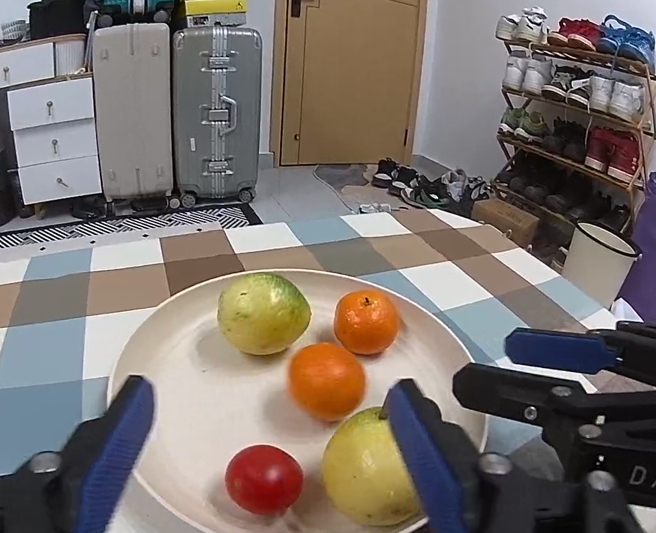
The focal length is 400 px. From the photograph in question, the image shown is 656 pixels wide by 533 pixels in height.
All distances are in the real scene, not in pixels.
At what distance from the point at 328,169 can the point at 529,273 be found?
1906 millimetres

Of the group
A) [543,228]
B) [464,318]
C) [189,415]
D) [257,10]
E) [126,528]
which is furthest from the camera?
[257,10]

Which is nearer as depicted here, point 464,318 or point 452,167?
point 464,318

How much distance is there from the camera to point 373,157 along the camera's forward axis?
236.9cm

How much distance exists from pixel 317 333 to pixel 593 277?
1119 millimetres

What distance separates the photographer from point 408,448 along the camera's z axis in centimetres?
9.3

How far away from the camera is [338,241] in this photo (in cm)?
39.0

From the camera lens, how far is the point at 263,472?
0.450ft

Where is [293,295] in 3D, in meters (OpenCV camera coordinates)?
(-0.019, 0.016, 0.223)

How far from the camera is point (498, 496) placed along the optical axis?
0.062 meters

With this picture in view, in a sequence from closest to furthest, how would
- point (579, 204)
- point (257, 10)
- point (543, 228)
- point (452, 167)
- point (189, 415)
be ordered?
point (189, 415) → point (579, 204) → point (543, 228) → point (257, 10) → point (452, 167)

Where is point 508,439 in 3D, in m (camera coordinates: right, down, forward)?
(0.108, 0.098, 0.200)

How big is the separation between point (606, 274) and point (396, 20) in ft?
5.866

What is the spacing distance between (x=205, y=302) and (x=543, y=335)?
0.201m

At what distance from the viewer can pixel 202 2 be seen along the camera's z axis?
1.264m

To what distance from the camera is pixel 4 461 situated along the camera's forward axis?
0.133 meters

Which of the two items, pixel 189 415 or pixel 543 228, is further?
pixel 543 228

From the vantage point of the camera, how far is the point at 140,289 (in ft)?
0.925

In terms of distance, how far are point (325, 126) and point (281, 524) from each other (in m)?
2.192

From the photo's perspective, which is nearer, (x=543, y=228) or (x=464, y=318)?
(x=464, y=318)

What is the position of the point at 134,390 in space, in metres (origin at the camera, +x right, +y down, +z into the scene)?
(-0.049, 0.032, 0.090)

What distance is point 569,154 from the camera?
1.270 meters

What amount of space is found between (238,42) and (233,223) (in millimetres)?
695
